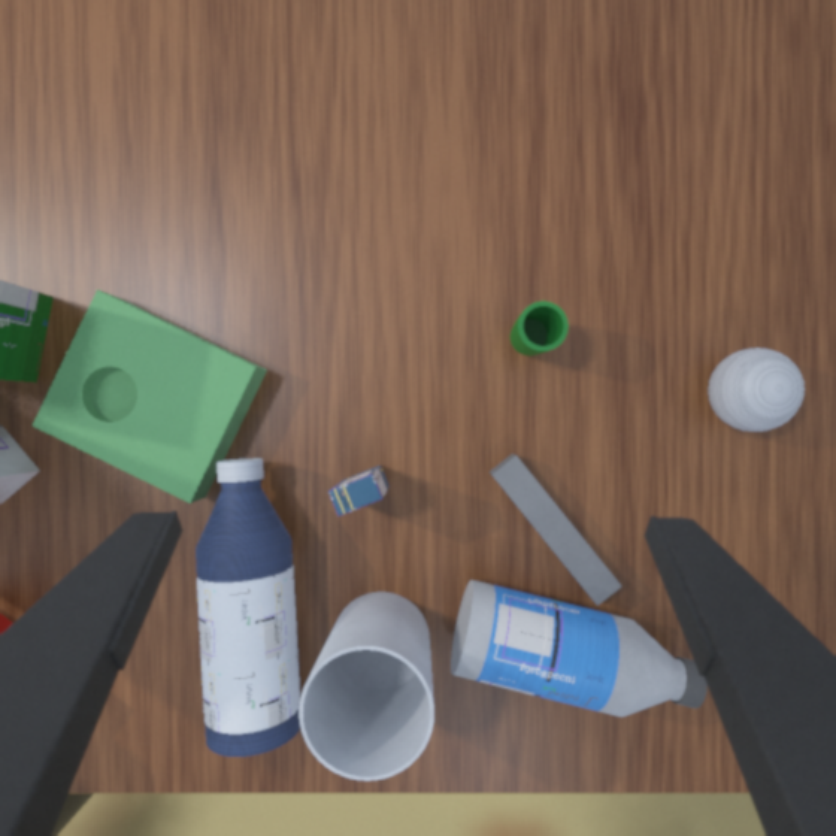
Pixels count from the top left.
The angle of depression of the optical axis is 89 deg.
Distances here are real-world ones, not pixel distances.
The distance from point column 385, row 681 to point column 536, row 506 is 16.9 cm.
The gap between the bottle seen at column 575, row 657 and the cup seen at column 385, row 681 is 1.4 cm.
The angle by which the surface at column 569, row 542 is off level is 0 deg.
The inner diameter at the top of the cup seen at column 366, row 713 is 7.2 cm.
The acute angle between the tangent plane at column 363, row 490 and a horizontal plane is 0 deg.
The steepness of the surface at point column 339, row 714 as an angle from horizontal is 89 deg.
